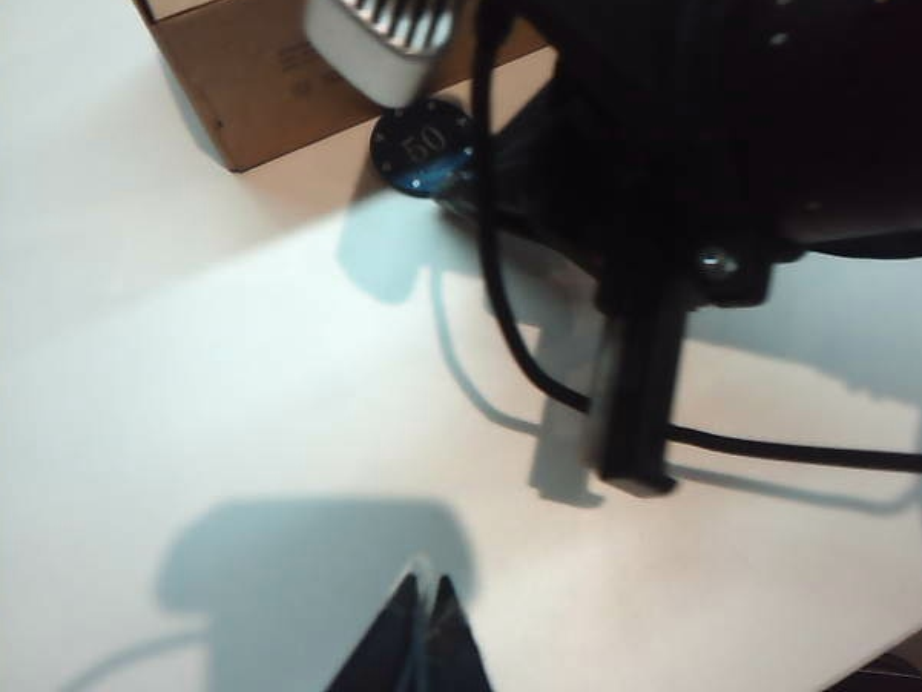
What is the remaining forward travel for the fingers to reach the blue chip seen at x=422, y=146 in centimeters? Roughly is fine. Say it as you would aloud. -> Eighteen centimetres.
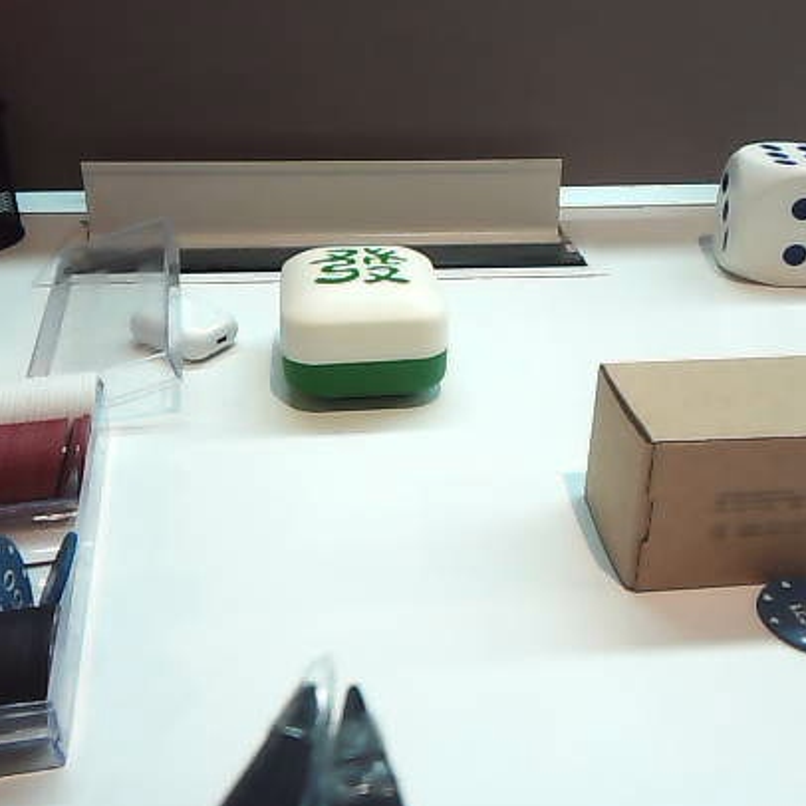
What is the remaining forward travel for the fingers to reach the blue chip seen at x=805, y=612 in centimeters? Roughly is fine. Say it as you would aloud. -> Eighteen centimetres.
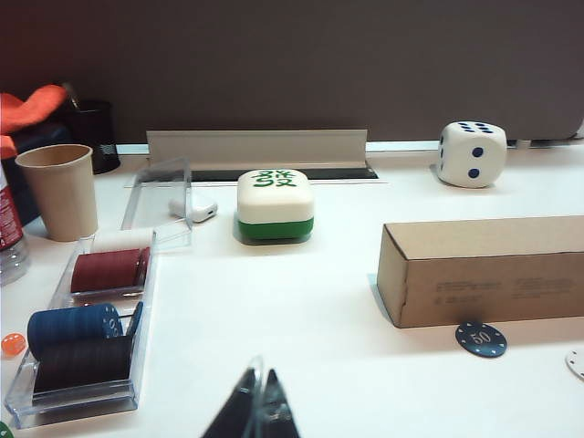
What is the remaining forward travel for the fingers to reach the paper cup seen at x=57, y=171 in centimeters? Roughly is fine. Say it as you would aloud. -> Thirty-three centimetres.
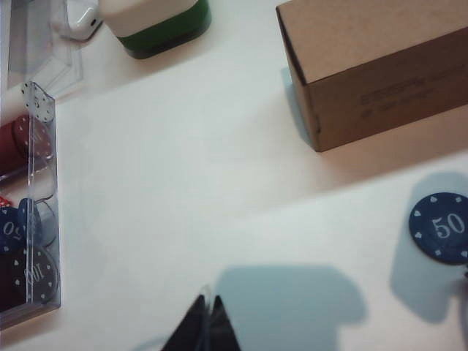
What is the remaining forward travel for the fingers to reach the brown cardboard box seen at x=377, y=66 in centimeters? Roughly is fine. Say it as you would aloud. -> Ten centimetres.
